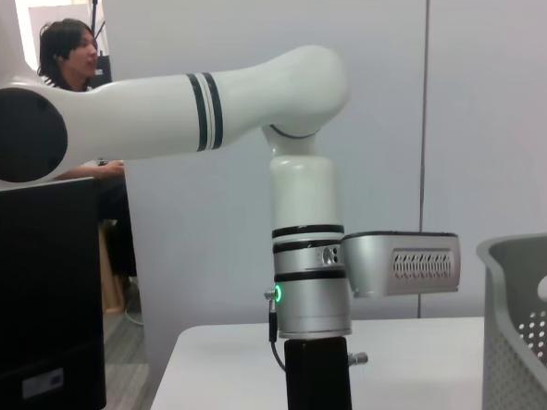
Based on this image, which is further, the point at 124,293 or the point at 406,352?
the point at 124,293

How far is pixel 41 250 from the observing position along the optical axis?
2.046ft

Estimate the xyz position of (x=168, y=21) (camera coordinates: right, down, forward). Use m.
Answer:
(-0.124, -0.217, 0.669)

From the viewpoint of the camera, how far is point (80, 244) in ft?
2.140

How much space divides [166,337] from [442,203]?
1.391 feet

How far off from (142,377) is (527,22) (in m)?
1.747

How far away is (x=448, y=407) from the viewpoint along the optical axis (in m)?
0.560

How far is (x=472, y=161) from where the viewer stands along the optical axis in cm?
70.9

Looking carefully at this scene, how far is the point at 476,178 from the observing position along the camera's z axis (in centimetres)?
71.6

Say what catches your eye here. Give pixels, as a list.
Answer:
- dark-haired person (65, 51)

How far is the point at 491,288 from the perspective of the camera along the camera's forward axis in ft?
1.426

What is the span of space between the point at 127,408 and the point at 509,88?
158.8cm

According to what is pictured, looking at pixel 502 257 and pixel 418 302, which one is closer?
pixel 502 257

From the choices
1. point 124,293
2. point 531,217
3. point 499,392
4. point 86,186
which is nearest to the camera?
point 499,392

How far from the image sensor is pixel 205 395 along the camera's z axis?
60.3 centimetres

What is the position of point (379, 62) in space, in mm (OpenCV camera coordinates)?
(127, -171, 674)

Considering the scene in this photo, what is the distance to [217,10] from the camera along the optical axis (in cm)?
66.2

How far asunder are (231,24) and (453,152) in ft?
1.034
